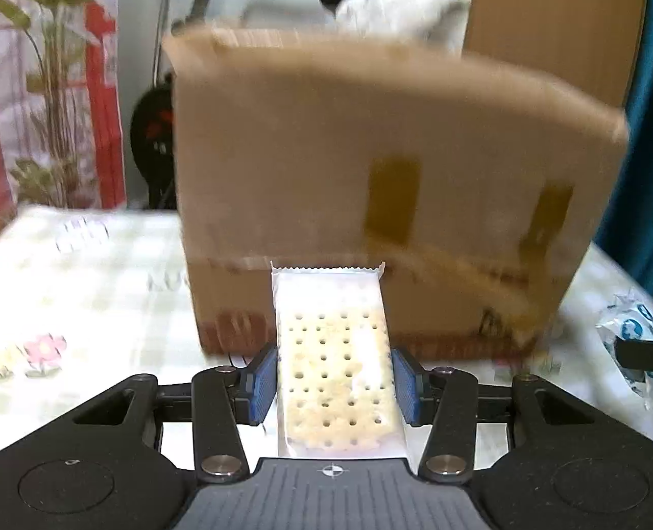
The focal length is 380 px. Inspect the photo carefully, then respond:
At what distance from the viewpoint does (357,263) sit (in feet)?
0.764

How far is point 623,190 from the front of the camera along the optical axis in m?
0.532

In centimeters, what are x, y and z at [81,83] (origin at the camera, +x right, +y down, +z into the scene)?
(-62.4, -45.5, 74.2)

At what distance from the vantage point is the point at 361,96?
174mm

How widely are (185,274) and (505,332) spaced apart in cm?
30.0

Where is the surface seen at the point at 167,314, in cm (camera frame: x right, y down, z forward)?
(-14.1, 4.4, 31.9)

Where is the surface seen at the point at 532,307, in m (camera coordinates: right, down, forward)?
(0.163, 0.034, 0.270)

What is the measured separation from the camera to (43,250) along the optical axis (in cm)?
36.6

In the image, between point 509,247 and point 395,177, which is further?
point 509,247

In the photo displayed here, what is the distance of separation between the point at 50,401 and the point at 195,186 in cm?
20.5

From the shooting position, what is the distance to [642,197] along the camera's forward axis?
1.683 ft

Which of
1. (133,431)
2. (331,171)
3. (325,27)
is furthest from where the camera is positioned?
(325,27)

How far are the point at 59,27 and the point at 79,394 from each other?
0.870m

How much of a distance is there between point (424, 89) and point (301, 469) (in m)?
0.175

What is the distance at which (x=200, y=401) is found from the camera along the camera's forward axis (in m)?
0.084

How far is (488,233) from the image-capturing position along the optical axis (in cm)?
22.5

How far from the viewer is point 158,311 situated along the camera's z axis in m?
0.319

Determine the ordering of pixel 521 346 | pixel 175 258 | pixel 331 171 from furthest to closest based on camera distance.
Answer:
pixel 175 258
pixel 521 346
pixel 331 171

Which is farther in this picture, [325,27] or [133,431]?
[325,27]

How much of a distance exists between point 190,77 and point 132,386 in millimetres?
150

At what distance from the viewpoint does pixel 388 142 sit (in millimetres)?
189

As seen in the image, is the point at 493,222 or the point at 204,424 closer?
the point at 204,424
